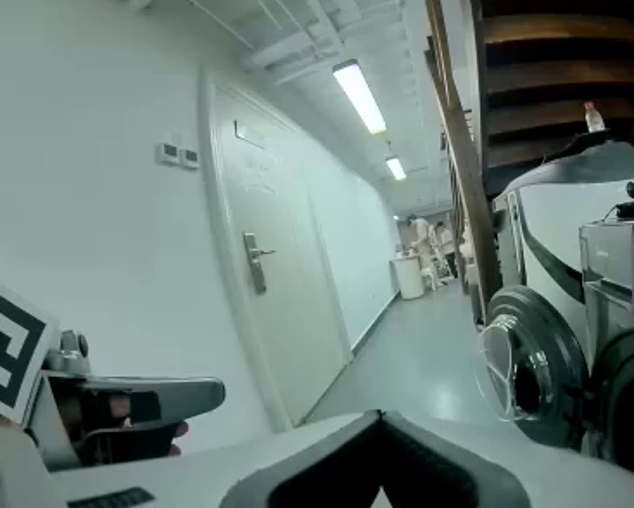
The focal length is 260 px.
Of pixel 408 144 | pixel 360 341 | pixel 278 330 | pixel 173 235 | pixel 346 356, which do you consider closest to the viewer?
pixel 173 235

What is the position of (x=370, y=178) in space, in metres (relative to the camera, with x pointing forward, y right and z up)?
(4.622, 0.934, 1.378)

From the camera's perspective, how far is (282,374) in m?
1.515

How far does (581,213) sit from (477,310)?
5.771ft

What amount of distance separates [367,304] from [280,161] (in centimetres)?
205.1

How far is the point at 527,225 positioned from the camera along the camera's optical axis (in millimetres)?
798

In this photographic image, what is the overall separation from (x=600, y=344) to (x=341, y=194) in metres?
3.097

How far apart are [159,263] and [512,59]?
2099 millimetres

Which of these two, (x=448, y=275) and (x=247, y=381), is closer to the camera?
(x=247, y=381)

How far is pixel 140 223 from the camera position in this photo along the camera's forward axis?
3.274 ft

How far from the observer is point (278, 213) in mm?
1930

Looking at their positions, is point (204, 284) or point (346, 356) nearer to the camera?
point (204, 284)

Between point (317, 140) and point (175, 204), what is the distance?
84.21 inches

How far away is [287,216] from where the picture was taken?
2.018 m

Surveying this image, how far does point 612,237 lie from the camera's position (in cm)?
26.9

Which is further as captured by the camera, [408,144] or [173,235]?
[408,144]

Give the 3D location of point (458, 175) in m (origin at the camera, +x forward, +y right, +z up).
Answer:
(1.744, 1.034, 0.619)

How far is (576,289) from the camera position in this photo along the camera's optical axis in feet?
1.867

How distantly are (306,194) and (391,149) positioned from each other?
2698 millimetres

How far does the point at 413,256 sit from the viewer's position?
4293mm

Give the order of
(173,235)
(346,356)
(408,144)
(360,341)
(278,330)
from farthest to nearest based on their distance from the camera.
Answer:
(408,144), (360,341), (346,356), (278,330), (173,235)

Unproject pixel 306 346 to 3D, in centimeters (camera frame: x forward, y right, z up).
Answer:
(182.8, -8.9, -66.0)

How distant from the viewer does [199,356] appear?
1.079 m
